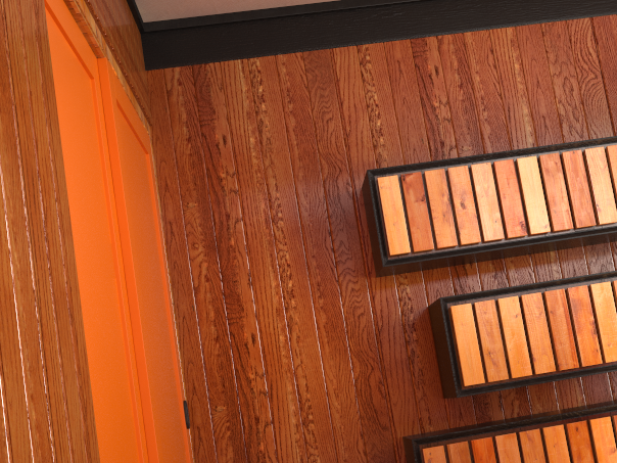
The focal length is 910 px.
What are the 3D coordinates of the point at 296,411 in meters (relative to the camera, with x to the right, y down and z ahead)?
(-0.05, 0.73, 3.68)

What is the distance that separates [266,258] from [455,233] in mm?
808

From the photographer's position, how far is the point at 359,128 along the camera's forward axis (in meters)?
3.91

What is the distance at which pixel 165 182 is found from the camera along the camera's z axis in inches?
152

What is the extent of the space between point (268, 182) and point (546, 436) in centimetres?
154

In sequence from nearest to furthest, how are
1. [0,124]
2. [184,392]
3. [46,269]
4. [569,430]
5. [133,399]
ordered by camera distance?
1. [0,124]
2. [46,269]
3. [133,399]
4. [569,430]
5. [184,392]

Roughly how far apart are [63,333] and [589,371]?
2303 millimetres

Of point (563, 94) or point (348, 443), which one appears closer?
point (348, 443)

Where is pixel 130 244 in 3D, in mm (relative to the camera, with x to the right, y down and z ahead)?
(-550, 43, 2865)

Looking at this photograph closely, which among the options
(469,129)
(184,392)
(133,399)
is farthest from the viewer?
(469,129)

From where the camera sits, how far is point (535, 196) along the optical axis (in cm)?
353

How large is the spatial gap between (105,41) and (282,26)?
115 cm

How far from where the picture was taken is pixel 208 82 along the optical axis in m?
3.94

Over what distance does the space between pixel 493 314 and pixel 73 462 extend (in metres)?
2.10

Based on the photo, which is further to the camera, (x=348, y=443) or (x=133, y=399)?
(x=348, y=443)

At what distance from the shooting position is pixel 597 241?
373 centimetres

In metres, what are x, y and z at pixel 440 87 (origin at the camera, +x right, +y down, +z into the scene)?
(0.58, -0.63, 3.95)

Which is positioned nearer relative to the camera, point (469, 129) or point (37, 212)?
point (37, 212)

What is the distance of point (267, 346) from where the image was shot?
372cm

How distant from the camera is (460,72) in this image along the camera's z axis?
3962 millimetres

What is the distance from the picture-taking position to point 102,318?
8.06 feet

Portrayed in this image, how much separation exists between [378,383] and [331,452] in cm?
34

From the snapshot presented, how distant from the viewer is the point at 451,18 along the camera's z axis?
400 cm
